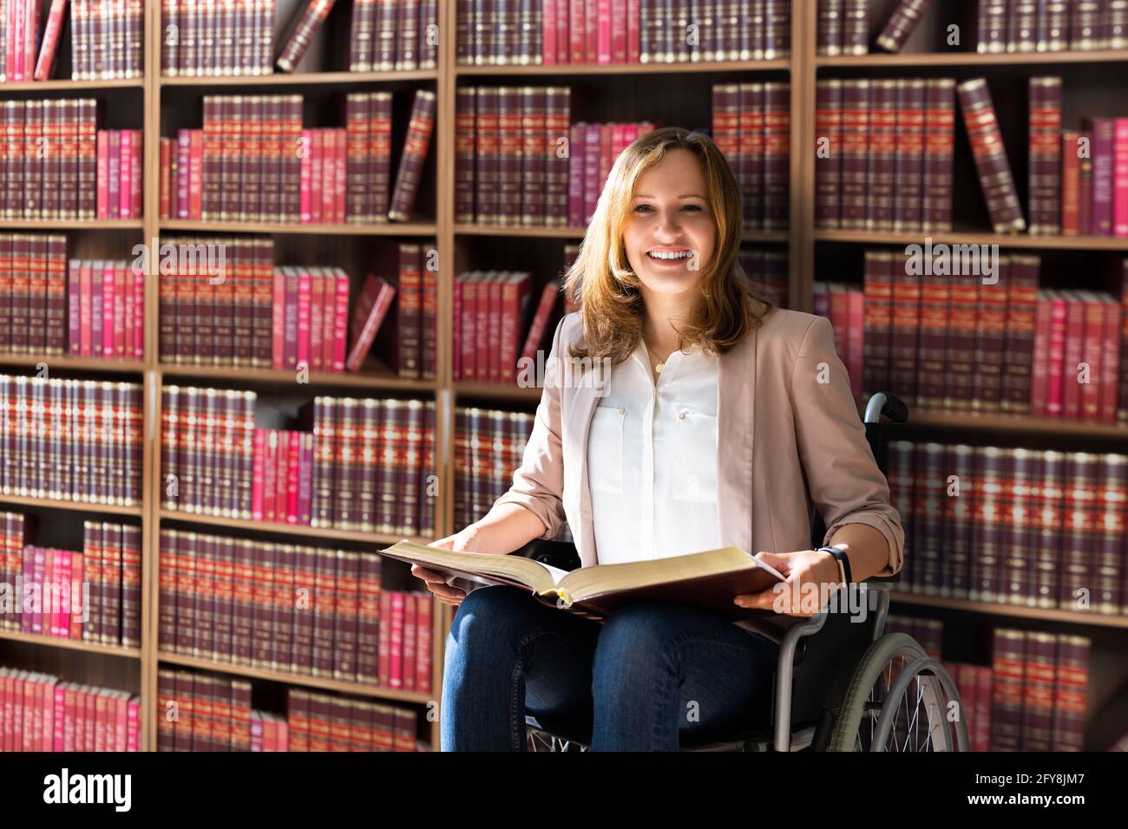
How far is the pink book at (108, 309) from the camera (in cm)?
258.0
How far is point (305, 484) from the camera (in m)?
2.480
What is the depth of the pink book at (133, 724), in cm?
263.5
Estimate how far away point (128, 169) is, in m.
2.551
